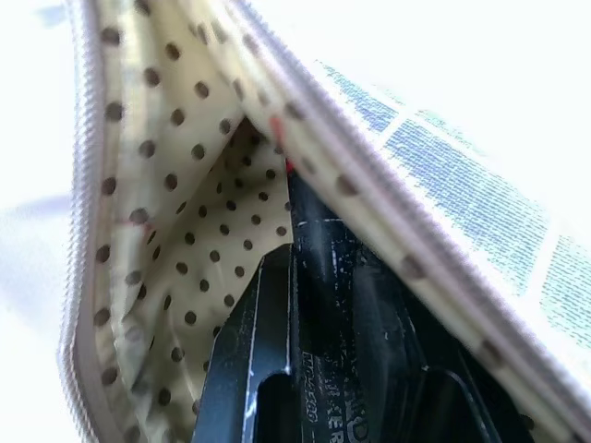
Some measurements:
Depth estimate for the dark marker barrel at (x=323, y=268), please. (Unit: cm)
8.2
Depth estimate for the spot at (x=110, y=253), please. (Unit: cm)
6.4
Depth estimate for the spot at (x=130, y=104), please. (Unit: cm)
6.2
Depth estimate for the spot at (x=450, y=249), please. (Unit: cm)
5.6
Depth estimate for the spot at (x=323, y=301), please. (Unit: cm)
8.1
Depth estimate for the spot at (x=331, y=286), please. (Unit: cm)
8.1
